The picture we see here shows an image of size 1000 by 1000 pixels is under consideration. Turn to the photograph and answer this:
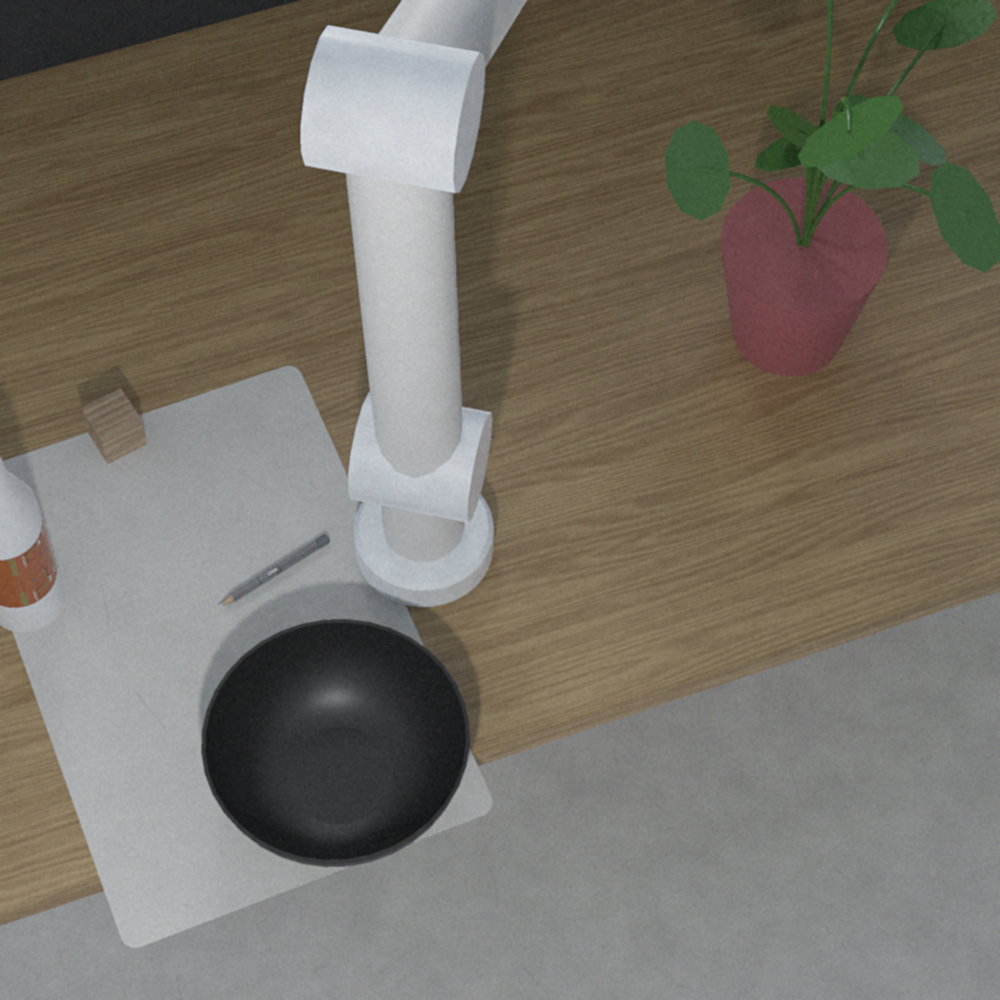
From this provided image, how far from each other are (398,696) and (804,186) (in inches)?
21.01

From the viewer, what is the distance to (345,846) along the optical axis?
1.779m

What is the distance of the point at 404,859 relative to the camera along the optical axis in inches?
103.97

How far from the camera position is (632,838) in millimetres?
2655

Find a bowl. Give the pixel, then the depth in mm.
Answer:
(335, 742), 1833 mm

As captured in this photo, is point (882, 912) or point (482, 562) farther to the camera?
point (882, 912)

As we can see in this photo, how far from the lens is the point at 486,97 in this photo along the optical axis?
216.1 centimetres

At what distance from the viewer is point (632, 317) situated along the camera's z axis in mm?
2040

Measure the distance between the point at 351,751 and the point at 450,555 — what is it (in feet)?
0.567

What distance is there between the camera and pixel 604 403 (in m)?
1.996

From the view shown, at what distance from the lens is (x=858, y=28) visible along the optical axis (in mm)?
2205

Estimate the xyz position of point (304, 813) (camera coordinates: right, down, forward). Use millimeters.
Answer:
(-146, 234, 1803)

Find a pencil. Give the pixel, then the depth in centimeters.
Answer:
[276, 570], 190.3 centimeters

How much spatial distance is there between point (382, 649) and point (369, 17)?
2.216 feet

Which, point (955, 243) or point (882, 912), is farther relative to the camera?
point (882, 912)

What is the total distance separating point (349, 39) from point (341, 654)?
0.583m

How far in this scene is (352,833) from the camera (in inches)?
70.56

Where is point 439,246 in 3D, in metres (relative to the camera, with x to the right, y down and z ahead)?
(-0.038, -0.158, 1.508)

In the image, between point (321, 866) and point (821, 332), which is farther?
point (821, 332)
